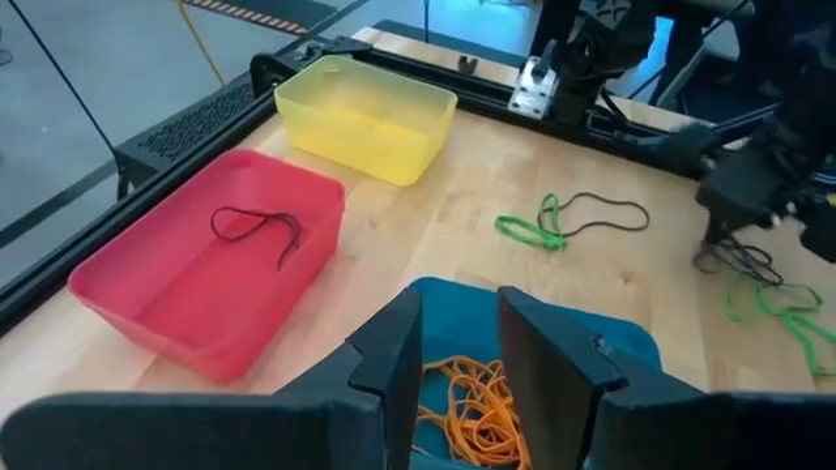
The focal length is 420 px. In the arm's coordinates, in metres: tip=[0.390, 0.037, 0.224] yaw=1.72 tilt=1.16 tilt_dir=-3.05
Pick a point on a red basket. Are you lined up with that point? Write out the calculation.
Red basket: at (196, 293)
Where the gripper would land if lowered straight down: below the image
Error right in the image ≈ -0.178 m
Error up in the image ≈ 0.162 m
Image right, in the arm's axes = (cos(yaw), sin(yaw)) = (cos(1.72), sin(1.72)) = (-0.149, 0.989)
Image up, in the arm's axes = (-sin(yaw), cos(yaw)) = (-0.989, -0.149)
Move = error right × image right + error up × image up = -0.178 × (-0.149, 0.989) + 0.162 × (-0.989, -0.149) = (-0.134, -0.200) m
Target = tip + move = (0.390, 0.037) + (-0.134, -0.200) = (0.256, -0.163) m
Length of the move = √((-0.134)² + (-0.200)²) = 0.241 m
Lined up (within 0.02 m)? 0.241 ≥ 0.02, so no
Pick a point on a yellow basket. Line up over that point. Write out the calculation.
Yellow basket: at (361, 135)
Where the gripper would land if lowered straight down: below the image
Error right in the image ≈ -0.057 m
Error up in the image ≈ 0.340 m
Image right, in the arm's axes = (cos(yaw), sin(yaw)) = (cos(1.72), sin(1.72)) = (-0.149, 0.989)
Image up, in the arm's axes = (-sin(yaw), cos(yaw)) = (-0.989, -0.149)
Move = error right × image right + error up × image up = -0.057 × (-0.149, 0.989) + 0.340 × (-0.989, -0.149) = (-0.328, -0.107) m
Target = tip + move = (0.390, 0.037) + (-0.328, -0.107) = (0.062, -0.070) m
Length of the move = √((-0.328)² + (-0.107)²) = 0.345 m
Lined up before moving (within 0.02 m)? 0.345 ≥ 0.02, so no
